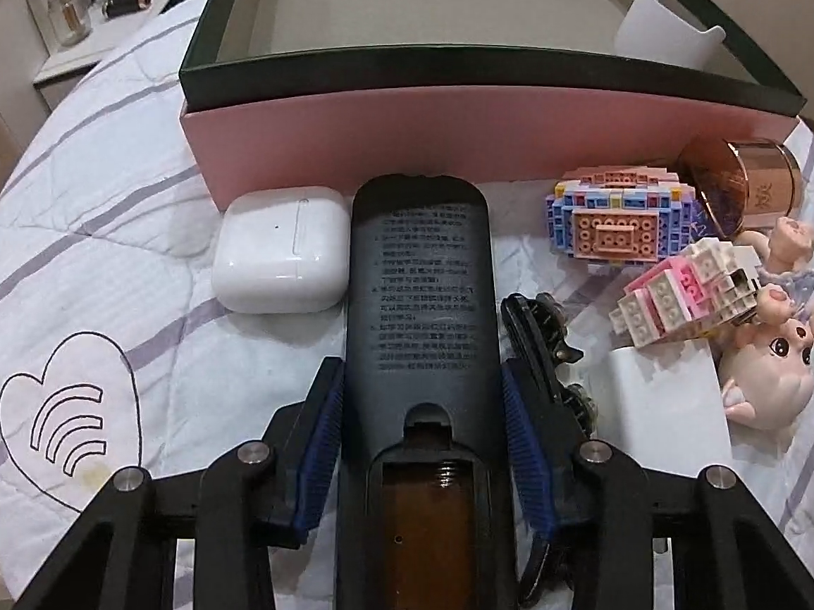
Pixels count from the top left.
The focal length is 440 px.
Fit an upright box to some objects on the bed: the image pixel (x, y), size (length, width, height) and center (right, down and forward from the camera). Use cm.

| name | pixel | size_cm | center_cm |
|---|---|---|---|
| colorful building block toy | [712, 282] | [5.3, 2.3, 3.9] | [8.6, 0.3, 11.7] |

